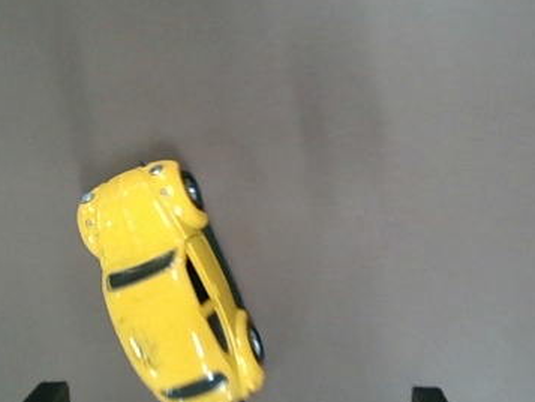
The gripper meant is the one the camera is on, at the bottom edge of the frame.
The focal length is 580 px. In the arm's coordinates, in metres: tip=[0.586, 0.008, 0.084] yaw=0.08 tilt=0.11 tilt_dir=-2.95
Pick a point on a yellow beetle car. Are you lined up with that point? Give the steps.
Yellow beetle car: pixel (188, 335)
Spot straight below the gripper: (277, 301)
Gap right in the image ≈ -0.029 m
Gap up in the image ≈ -0.001 m
Image right, in the arm's axes = (cos(yaw), sin(yaw)) = (cos(0.08), sin(0.08)) = (0.997, 0.080)
Image up, in the arm's axes = (-sin(yaw), cos(yaw)) = (-0.080, 0.997)
Move = gap right × image right + gap up × image up = -0.029 × (0.997, 0.080) + (-0.001) × (-0.080, 0.997) = (-0.029, -0.003) m
Target = tip + move = (0.586, 0.008) + (-0.029, -0.003) = (0.557, 0.005) m
Length of the move = √((-0.029)² + (-0.003)²) = 0.029 m
Lined up (within 0.02 m)? 0.029 ≥ 0.02, so no
